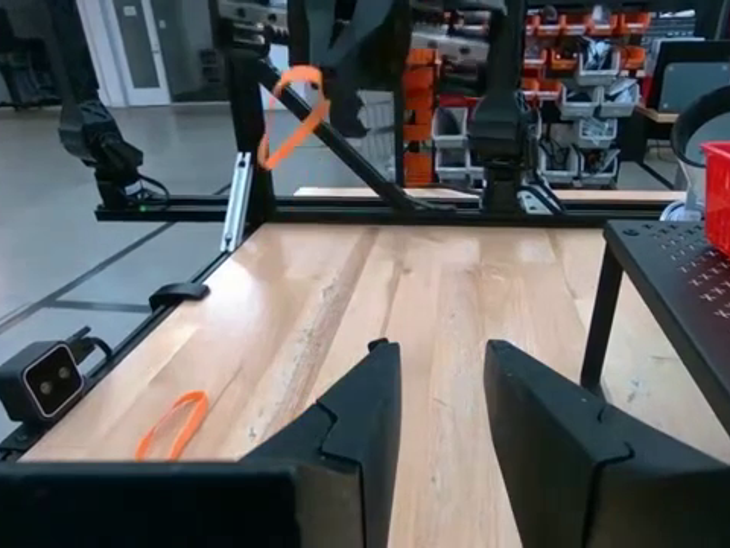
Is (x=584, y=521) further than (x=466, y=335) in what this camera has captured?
No

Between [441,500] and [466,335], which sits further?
[466,335]

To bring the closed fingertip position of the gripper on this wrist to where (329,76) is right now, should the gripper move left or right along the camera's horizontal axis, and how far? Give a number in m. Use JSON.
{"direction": "left", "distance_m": 0.035}

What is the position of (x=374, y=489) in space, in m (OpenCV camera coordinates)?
(0.001, 0.030, 0.067)

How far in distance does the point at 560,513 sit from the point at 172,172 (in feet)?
12.413

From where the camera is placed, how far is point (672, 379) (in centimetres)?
37.8

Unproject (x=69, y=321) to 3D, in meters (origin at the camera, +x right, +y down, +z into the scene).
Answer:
(-1.291, 0.210, 2.217)

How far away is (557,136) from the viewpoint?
84.68 inches

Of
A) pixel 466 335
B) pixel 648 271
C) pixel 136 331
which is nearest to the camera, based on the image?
pixel 648 271

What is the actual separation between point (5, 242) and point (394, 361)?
12.301 ft

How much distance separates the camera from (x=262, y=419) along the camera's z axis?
14.68 inches

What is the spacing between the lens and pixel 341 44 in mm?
267

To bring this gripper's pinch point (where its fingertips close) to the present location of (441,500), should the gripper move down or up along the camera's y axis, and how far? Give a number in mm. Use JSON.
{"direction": "down", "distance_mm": 119}

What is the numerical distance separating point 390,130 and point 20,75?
4.663 metres

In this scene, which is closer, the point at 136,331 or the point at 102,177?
the point at 136,331

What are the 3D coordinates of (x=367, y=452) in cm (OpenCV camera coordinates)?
(0.0, 2.2, 6.2)

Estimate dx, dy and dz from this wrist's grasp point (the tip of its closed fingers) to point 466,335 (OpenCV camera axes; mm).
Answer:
(78, 38, 347)

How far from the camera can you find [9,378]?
1.176ft

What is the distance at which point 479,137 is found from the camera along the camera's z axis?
0.648m

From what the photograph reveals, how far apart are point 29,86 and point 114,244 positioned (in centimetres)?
355.3

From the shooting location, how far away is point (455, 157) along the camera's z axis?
7.900 feet

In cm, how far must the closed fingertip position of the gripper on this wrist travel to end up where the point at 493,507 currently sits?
22.6

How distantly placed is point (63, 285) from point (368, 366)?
2893 millimetres

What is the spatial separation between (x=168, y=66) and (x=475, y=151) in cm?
547.8

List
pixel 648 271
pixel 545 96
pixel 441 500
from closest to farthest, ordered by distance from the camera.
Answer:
pixel 648 271
pixel 441 500
pixel 545 96

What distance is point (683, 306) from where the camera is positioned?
224 mm

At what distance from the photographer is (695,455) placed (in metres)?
0.058
